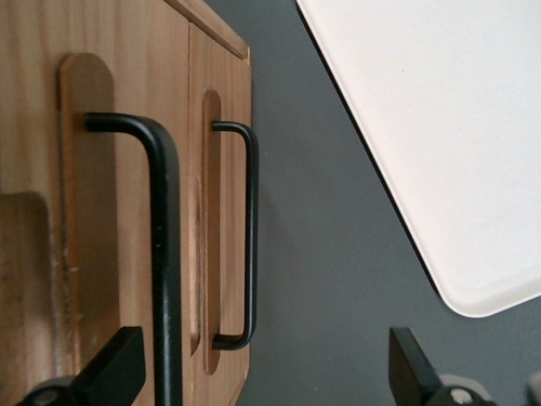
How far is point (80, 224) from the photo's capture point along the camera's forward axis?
0.152 metres

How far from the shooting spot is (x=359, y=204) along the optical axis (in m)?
0.408

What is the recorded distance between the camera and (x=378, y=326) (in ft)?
1.390

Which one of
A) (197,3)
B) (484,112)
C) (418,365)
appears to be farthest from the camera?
(484,112)

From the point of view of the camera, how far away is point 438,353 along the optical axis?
0.416 m

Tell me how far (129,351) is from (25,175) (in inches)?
2.47

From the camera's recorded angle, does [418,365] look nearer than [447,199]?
Yes

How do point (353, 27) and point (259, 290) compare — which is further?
point (259, 290)

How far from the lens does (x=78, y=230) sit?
0.150 metres

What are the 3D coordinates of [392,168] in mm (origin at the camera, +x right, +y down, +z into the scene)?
(117, -34, 396)

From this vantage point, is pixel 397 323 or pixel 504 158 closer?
pixel 504 158

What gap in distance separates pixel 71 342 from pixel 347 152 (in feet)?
1.006

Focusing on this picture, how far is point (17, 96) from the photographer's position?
0.124 meters

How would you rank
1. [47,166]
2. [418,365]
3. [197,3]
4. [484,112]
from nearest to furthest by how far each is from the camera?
[418,365], [47,166], [197,3], [484,112]

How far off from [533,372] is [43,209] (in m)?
0.456

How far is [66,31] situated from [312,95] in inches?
11.18

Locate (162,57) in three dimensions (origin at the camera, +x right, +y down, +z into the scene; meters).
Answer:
(-0.056, -0.075, 0.216)

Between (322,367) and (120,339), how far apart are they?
13.80 inches

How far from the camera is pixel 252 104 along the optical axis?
0.413 m

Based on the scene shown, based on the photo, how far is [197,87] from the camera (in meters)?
0.267

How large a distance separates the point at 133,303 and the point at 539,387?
157 millimetres

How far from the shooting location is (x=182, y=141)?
0.806 feet

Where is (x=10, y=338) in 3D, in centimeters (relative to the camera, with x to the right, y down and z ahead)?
(-7.7, 4.0, 12.7)
